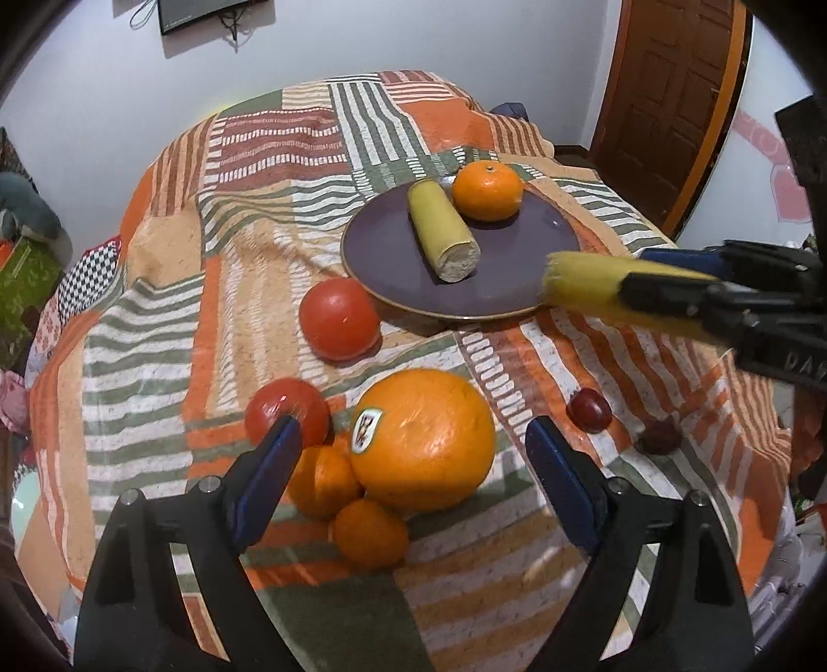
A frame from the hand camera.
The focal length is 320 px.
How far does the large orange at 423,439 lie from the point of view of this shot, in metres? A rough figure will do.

Roughly 0.12 metres

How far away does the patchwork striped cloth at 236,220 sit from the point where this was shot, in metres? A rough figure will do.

Roughly 0.26 metres

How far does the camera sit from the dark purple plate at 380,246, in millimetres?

Roughly 246 millimetres

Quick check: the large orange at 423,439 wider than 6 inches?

No

